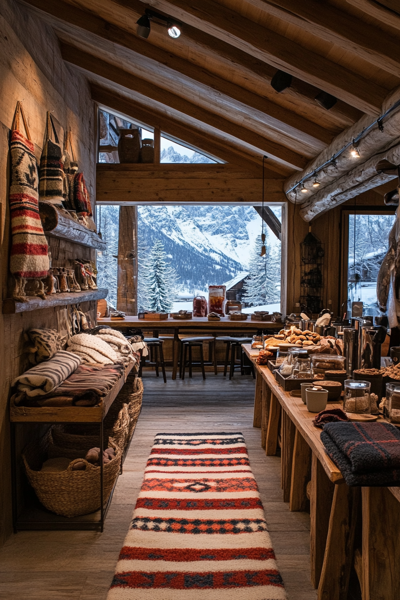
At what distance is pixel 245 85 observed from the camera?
15.4ft

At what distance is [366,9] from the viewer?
8.82 ft

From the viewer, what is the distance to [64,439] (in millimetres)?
3428

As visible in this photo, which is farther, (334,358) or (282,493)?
(282,493)

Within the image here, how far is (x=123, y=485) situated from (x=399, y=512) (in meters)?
2.16

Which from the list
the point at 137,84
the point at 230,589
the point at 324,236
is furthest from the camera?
the point at 324,236

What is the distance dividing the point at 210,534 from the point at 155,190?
217 inches

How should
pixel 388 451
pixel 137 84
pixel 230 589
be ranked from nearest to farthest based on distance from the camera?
1. pixel 388 451
2. pixel 230 589
3. pixel 137 84

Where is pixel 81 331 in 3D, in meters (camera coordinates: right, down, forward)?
(-1.20, 0.32, 4.86)

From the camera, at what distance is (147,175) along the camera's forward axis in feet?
24.0

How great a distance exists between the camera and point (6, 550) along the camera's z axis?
2.62m

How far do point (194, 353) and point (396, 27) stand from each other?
594 cm

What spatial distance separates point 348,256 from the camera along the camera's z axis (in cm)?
779

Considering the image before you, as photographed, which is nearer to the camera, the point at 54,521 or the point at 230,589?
the point at 230,589

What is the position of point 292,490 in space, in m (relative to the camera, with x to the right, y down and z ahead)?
(0.58, 1.20, 3.02)

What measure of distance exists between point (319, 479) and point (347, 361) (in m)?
0.73

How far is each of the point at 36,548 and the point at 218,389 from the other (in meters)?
3.99

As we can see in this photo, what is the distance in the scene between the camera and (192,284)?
8.82 meters

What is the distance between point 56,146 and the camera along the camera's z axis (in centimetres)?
368

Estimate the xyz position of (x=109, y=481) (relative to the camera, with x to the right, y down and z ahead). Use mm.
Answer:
(-572, 1145, 3049)

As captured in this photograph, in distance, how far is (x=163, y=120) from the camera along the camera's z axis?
7.30 metres

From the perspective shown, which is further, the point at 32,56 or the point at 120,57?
the point at 120,57

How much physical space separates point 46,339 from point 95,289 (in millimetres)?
1909
